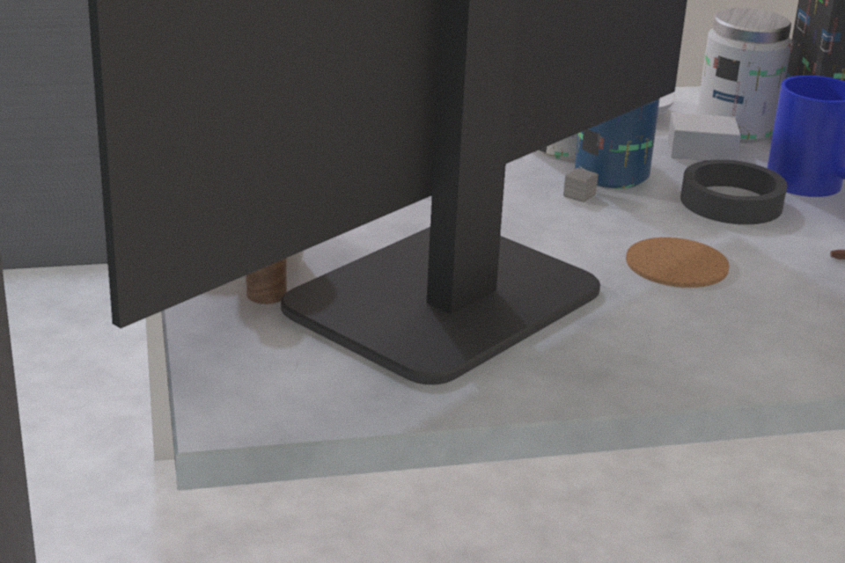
Comparing the monitor @ (353,144) with the point at (562,144), the object at greater depth is the point at (562,144).
The segment joining the coaster @ (677,262) and the monitor @ (353,144) has a length of 349 mm.
Relative to the camera, the coaster @ (677,262) sits at a depth of 1139 mm.
From the lens, the point at (495,223) is about 1035 mm away.
The point at (754,222) is at a depth of 1221 mm.
Depth-wise, of the point at (210,46) and the cube @ (580,185), the nearer is the point at (210,46).
In camera coordinates, the point at (679,78) has a depth of 1934 mm.
